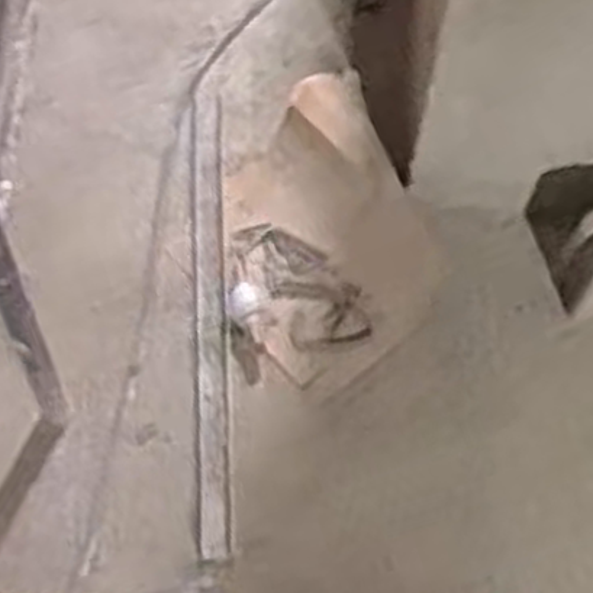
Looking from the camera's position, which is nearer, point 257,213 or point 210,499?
point 210,499

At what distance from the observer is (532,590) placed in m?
1.59

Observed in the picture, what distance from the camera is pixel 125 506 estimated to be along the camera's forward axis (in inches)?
64.04

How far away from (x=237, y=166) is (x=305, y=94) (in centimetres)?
16.2

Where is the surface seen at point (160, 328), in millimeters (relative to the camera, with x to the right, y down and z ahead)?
(-209, 49, 1761)

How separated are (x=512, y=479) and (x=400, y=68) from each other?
621 millimetres

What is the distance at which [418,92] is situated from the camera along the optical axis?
1.70 m

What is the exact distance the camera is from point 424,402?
5.632 feet

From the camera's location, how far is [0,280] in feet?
4.15

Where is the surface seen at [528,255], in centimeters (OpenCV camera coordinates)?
(34.5, -6.0, 176.1)

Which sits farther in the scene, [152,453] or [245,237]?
[245,237]

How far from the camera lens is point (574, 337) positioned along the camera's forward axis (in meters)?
1.73

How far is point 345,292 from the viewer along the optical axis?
180.2 centimetres

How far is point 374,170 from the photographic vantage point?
6.040 ft

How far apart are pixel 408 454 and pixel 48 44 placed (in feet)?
3.06

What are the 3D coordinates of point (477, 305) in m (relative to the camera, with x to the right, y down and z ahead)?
(0.272, 0.014, 1.766)

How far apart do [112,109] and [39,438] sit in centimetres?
58.7

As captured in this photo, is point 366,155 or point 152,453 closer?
point 152,453

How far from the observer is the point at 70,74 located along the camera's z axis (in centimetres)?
194.3

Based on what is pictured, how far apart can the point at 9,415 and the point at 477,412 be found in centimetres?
68.8

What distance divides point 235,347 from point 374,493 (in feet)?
1.00
